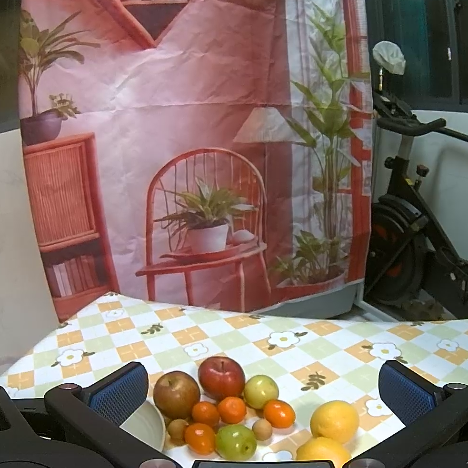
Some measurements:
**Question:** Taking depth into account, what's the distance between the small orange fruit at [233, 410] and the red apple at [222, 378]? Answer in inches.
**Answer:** Roughly 1.9 inches.

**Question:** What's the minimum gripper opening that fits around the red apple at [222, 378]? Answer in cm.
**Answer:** 6.3 centimetres, roughly.

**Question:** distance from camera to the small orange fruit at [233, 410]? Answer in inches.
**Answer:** Somewhere near 18.0 inches.

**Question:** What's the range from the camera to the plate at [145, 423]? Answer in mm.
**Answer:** Roughly 451 millimetres.

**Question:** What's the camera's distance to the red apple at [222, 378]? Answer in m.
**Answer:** Around 0.484 metres.

